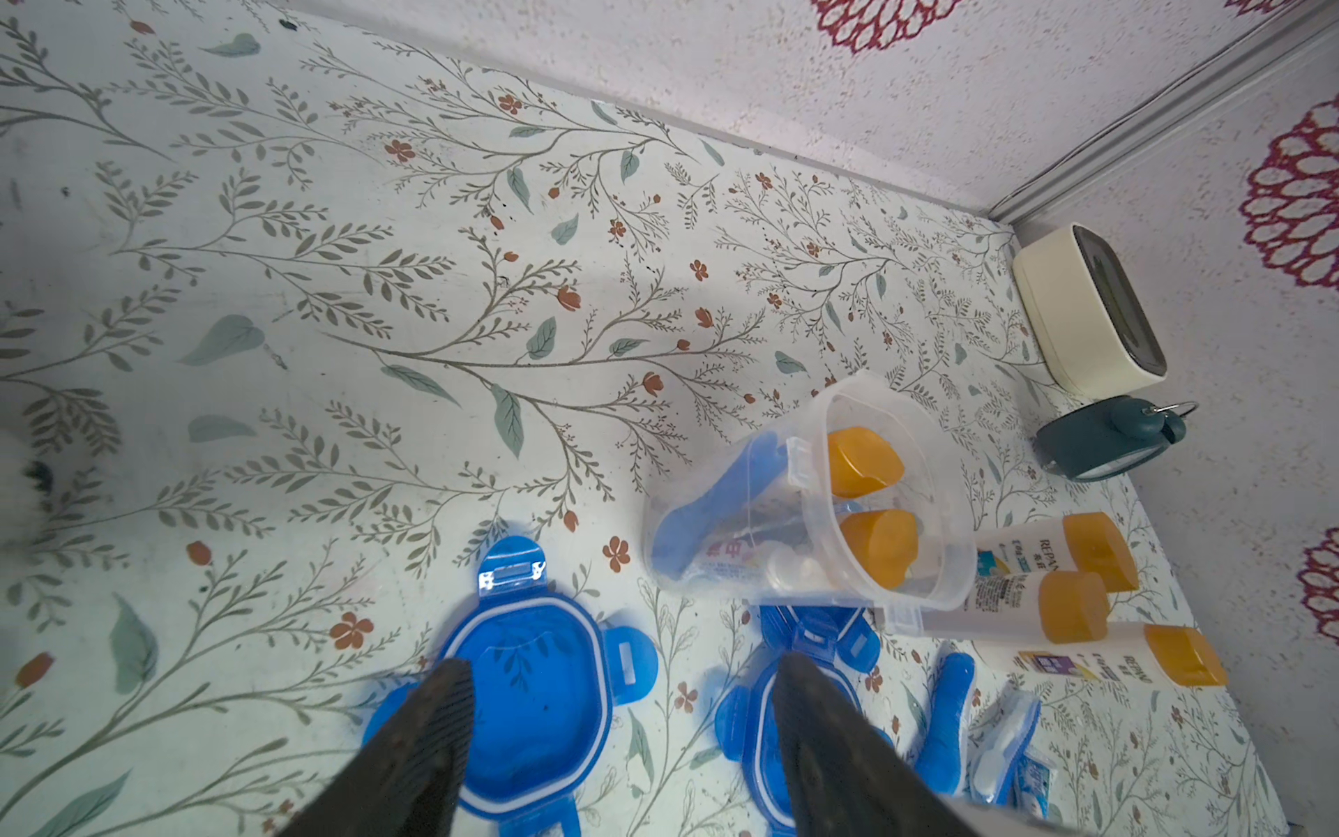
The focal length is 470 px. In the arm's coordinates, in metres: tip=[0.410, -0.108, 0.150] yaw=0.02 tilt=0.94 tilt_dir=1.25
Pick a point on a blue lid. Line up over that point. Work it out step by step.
Blue lid: at (535, 695)
Where the gripper would land: (508, 650)
Error right in the image ≈ 0.015 m
Error up in the image ≈ -0.018 m
Image right, in the arm's axes = (cos(yaw), sin(yaw)) = (cos(0.02), sin(0.02)) = (1.000, 0.020)
Image up, in the arm's axes = (-sin(yaw), cos(yaw)) = (-0.020, 1.000)
Move = error right × image right + error up × image up = 0.015 × (1.000, 0.020) + (-0.018) × (-0.020, 1.000) = (0.015, -0.018) m
Target = tip + move = (0.410, -0.108) + (0.015, -0.018) = (0.425, -0.126) m
Distance to move = √(0.015² + (-0.018)²) = 0.023 m
Lined up to begin with (within 0.02 m)? 0.023 ≥ 0.02, so no
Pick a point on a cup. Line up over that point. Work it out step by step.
Cup: at (810, 507)
Where the gripper would land: (508, 650)
Error right in the image ≈ 0.068 m
Error up in the image ≈ 0.042 m
Image right, in the arm's axes = (cos(yaw), sin(yaw)) = (cos(0.02), sin(0.02)) = (1.000, 0.020)
Image up, in the arm's axes = (-sin(yaw), cos(yaw)) = (-0.020, 1.000)
Move = error right × image right + error up × image up = 0.068 × (1.000, 0.020) + 0.042 × (-0.020, 1.000) = (0.067, 0.043) m
Target = tip + move = (0.410, -0.108) + (0.067, 0.043) = (0.477, -0.065) m
Distance to move = √(0.067² + 0.043²) = 0.080 m
Lined up to begin with (within 0.02 m)? 0.080 ≥ 0.02, so no
